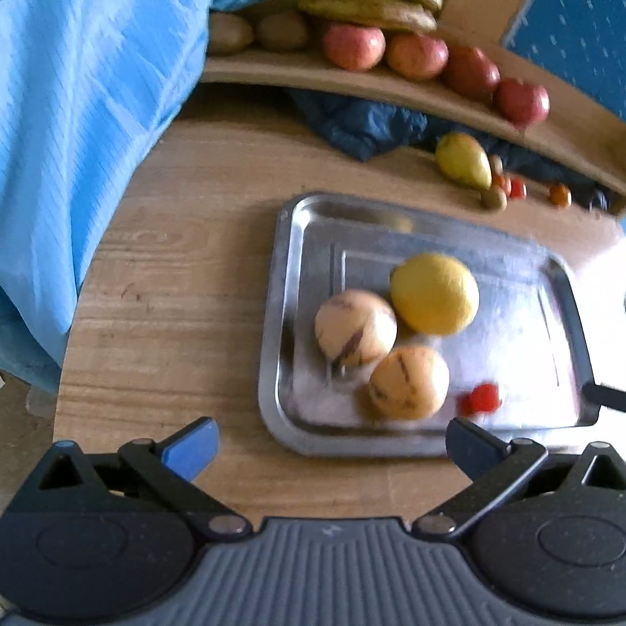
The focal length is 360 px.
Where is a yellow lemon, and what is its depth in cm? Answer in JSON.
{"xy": [434, 292], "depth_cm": 22.3}
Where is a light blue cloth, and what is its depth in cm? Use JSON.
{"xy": [124, 72], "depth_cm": 18.6}
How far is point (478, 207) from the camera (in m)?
0.345
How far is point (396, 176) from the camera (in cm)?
33.5
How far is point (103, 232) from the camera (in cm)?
23.7
